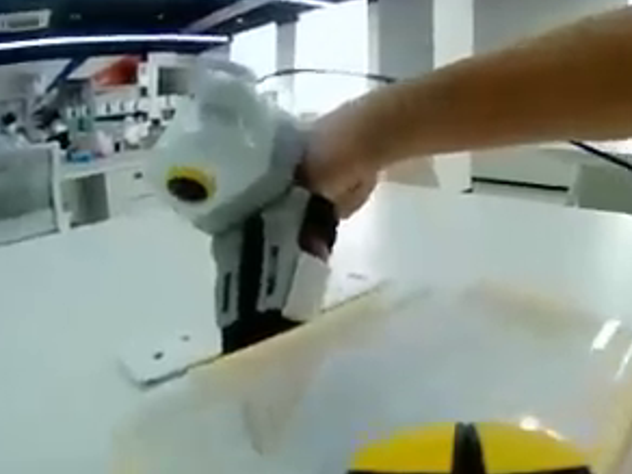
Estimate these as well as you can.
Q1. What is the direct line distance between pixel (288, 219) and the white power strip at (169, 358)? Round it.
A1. 18cm.

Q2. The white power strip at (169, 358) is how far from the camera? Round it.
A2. 34cm.

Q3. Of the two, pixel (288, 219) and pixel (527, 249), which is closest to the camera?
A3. Pixel (288, 219).

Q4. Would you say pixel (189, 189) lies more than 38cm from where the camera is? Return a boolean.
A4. False

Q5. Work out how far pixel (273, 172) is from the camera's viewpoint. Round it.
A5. 24cm.

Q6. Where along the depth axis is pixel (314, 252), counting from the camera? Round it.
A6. 24cm.

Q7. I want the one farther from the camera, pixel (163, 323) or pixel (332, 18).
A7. Pixel (332, 18).

